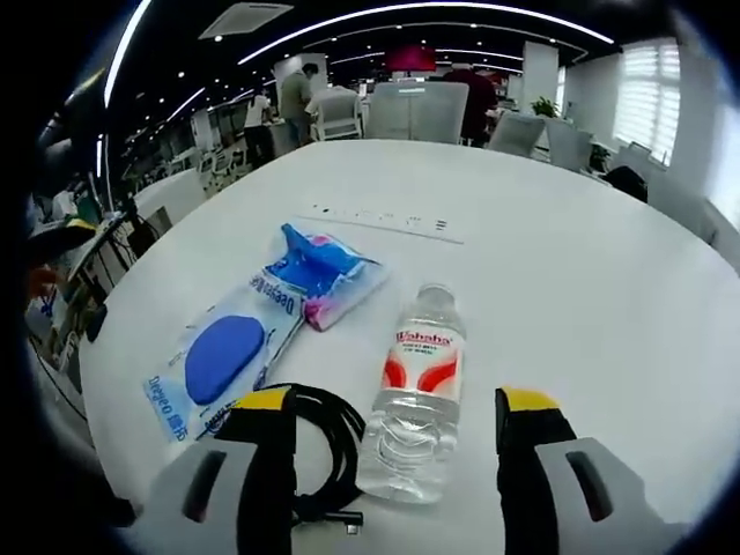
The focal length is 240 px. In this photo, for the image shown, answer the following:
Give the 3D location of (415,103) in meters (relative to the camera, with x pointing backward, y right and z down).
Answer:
(-0.839, 0.105, -0.771)

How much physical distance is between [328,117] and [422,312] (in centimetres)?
284.9

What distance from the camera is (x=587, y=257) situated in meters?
0.293

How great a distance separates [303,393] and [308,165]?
0.675 metres

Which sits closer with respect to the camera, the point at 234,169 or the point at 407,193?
the point at 407,193

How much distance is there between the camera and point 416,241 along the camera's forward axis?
1.085 feet

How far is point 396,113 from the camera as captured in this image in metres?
0.906

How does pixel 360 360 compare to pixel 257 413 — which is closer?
pixel 257 413

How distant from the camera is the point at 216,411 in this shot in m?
0.158

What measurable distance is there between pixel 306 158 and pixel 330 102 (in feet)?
6.909

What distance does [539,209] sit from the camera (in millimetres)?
395

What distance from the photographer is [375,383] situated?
193 mm

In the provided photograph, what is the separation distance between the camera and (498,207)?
39.9 cm

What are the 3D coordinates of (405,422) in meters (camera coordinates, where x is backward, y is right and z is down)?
(-0.119, 0.008, 0.076)

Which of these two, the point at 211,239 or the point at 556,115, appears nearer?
the point at 211,239

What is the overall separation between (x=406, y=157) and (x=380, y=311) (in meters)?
0.544

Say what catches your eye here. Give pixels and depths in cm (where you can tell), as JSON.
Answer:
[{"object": "water bottle", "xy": [415, 393]}, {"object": "flat blue-and-white packet", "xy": [227, 360], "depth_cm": 19.2}, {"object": "coiled black cable", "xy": [318, 445]}, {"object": "white table", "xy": [601, 289], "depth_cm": 24.5}, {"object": "smaller blue-and-pink pouch", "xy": [318, 271], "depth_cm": 25.0}]

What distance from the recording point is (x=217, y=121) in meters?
3.323
